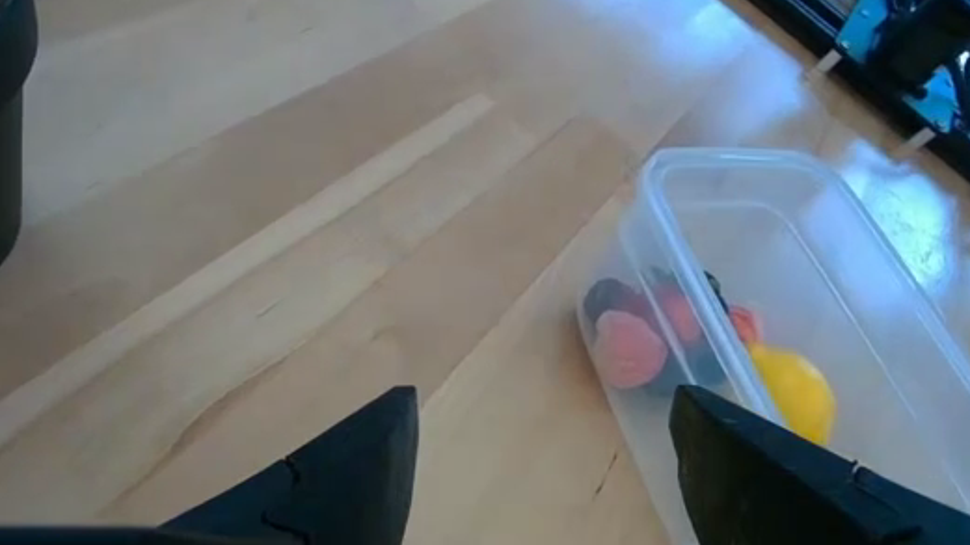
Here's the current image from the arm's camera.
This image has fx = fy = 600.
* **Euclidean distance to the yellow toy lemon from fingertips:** 0.197 metres
